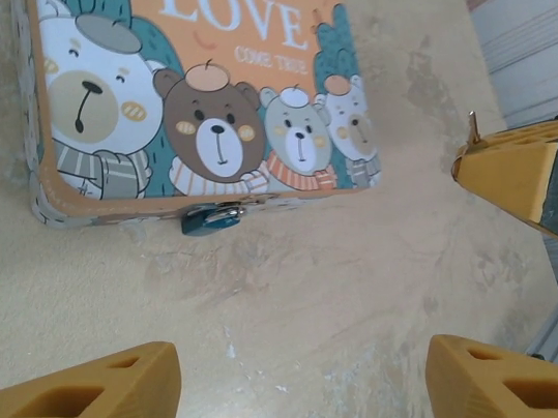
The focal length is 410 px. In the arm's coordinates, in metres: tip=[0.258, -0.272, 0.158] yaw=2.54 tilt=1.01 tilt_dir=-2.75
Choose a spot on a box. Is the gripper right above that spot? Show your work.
Box: pixel (188, 89)
Where the gripper would land: (114, 354)
Offset right in the picture ≈ -0.007 m (measured in the arm's xy plane; from this camera angle, the point appears right of the landing spot)
Offset up in the picture ≈ 0.107 m
Picture right, in the arm's axes = (cos(yaw), sin(yaw)) = (cos(2.54), sin(2.54)) = (-0.824, 0.566)
Picture up, in the arm's axes = (-sin(yaw), cos(yaw)) = (-0.566, -0.824)
Move = offset right × picture right + offset up × picture up = -0.007 × (-0.824, 0.566) + 0.107 × (-0.566, -0.824) = (-0.055, -0.092) m
Target = tip + move = (0.258, -0.272) + (-0.055, -0.092) = (0.203, -0.364) m
Length of the move = √((-0.055)² + (-0.092)²) = 0.107 m
Lined up (within 0.02 m)? 0.107 ≥ 0.02, so no
